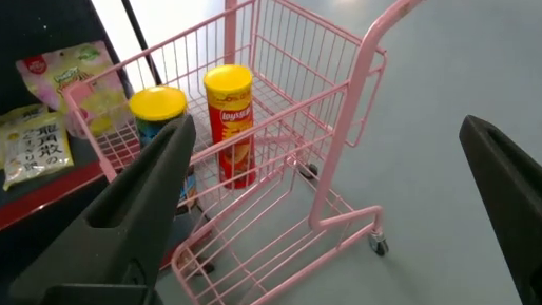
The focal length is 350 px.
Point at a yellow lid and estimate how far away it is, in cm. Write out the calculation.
Pixel: (158, 103)
Edge pixels: (129, 103), (187, 103)
Apparent span = 187 - 129 = 58 px
Actual span ≈ 6.9 cm
Distance from the camera = focal length × actual span / apparent span = 350 × 6.9 / 58 = 41.6 cm
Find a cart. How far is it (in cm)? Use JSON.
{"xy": [283, 224], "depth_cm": 110.9}
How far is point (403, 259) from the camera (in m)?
1.062
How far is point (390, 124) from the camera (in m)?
1.441
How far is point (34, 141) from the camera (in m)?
0.762
